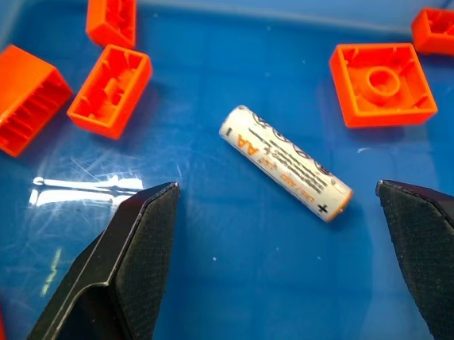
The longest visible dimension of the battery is 0.051m.
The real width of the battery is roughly 0.014m.
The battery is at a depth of 0.108m.
